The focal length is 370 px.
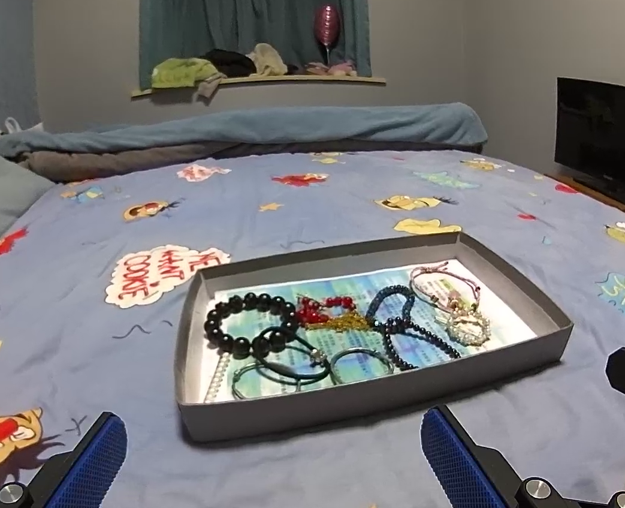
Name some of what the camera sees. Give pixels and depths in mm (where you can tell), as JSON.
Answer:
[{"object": "shallow grey cardboard tray", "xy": [371, 394], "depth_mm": 208}, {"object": "pearl bracelet", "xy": [471, 329]}, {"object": "dark blue bead strand", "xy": [401, 329]}, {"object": "black bead bracelet", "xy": [251, 323]}]

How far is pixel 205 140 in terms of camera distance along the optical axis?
1128 mm

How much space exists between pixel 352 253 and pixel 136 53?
226.1cm

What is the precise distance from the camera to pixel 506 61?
1897 mm

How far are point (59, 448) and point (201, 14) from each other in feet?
9.973

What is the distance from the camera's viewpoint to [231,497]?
0.160 metres

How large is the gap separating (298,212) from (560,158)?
1608 millimetres

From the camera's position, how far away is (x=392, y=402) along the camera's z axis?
214 mm

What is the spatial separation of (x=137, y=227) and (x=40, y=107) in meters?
2.132

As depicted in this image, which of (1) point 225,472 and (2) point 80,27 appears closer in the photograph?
(1) point 225,472

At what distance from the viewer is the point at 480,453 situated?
0.239 feet

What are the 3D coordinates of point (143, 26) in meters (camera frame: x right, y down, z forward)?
(-0.989, -1.486, 1.826)

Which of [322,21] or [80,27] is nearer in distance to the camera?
[80,27]

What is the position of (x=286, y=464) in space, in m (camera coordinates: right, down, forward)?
(-0.013, 0.118, 0.183)

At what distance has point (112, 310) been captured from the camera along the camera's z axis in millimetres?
337

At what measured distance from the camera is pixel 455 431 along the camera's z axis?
8.3 cm

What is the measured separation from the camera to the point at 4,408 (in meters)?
0.201

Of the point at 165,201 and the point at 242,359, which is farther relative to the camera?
the point at 165,201
